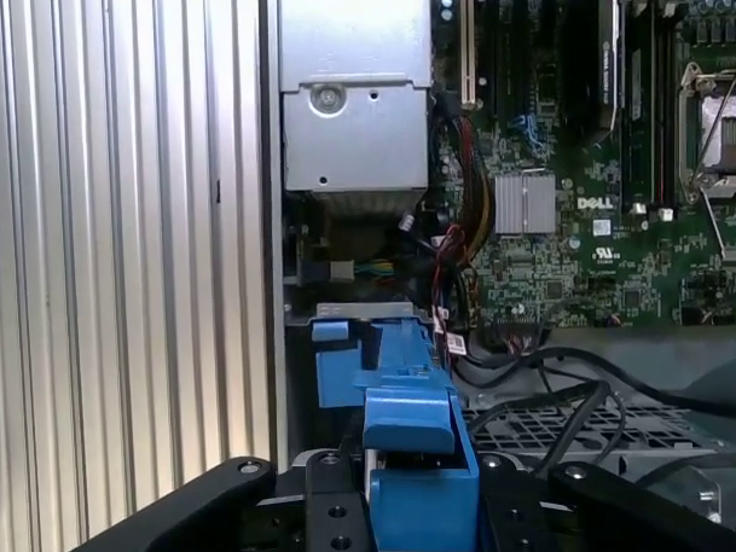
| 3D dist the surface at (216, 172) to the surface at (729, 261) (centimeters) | 39 |
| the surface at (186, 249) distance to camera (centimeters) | 37 |
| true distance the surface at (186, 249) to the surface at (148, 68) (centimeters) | 14 |
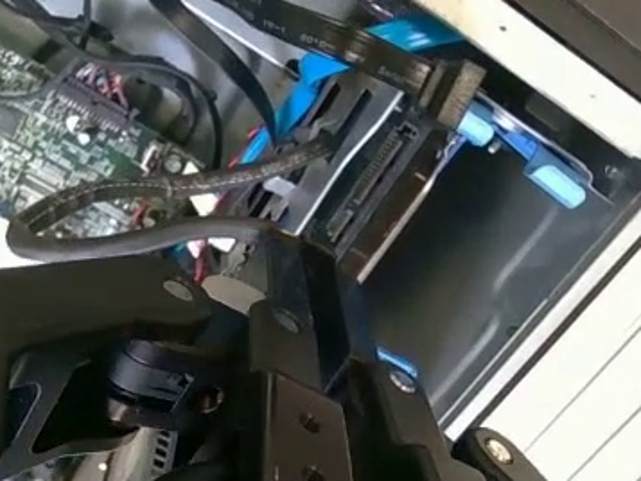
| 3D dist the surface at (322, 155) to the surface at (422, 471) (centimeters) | 14 |
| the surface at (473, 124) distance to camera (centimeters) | 18 |
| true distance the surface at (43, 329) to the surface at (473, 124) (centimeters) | 13 |
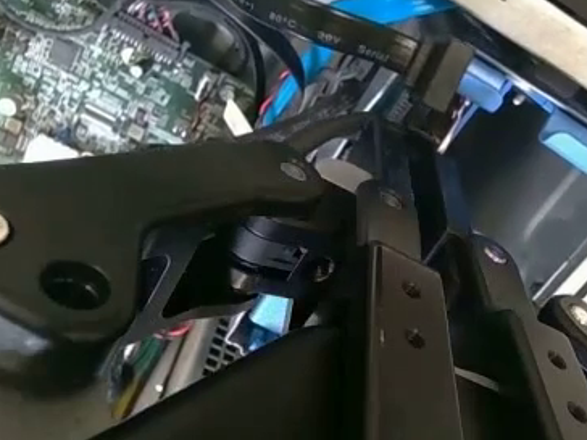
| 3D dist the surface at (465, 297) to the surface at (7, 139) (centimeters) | 28 |
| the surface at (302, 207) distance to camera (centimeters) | 11 |
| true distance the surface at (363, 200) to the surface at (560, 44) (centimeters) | 6 |
